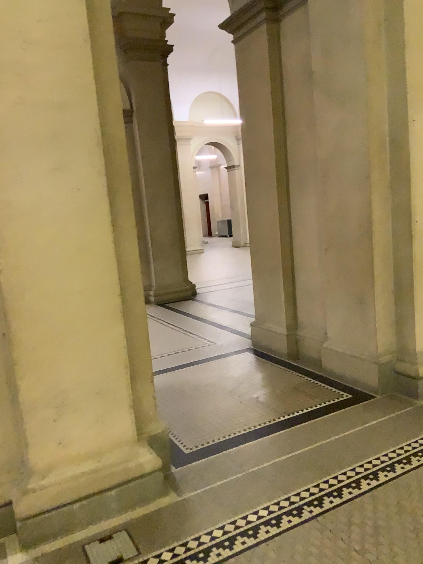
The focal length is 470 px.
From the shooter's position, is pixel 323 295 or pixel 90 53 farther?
pixel 323 295

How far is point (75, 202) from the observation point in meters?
2.19

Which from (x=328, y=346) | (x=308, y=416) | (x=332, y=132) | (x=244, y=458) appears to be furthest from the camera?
(x=328, y=346)

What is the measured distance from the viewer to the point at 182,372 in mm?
4211

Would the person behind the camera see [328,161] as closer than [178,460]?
No

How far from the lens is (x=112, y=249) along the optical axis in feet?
7.59

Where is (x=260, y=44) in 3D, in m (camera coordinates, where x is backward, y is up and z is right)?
(-4.18, 2.07, 0.44)

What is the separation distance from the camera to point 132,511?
2297mm

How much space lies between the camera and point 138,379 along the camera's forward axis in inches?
99.6

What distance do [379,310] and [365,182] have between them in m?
0.94

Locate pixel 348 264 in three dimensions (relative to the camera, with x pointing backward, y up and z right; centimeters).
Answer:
(-357, 9, 105)

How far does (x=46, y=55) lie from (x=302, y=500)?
238 centimetres

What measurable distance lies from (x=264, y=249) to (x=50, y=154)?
2627mm

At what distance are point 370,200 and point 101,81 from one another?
2031 millimetres

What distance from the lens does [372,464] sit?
8.23 ft

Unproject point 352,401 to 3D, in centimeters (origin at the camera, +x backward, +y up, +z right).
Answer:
(-334, -89, 101)

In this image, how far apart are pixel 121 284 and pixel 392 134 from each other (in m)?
2.22

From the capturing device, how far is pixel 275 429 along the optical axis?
3.00 meters

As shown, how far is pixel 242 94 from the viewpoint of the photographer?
4.50 meters

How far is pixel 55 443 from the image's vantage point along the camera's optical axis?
223cm

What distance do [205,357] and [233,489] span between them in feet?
7.22

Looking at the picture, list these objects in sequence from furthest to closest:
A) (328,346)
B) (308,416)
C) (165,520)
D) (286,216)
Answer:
(286,216) > (328,346) > (308,416) > (165,520)

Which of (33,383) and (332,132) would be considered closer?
(33,383)
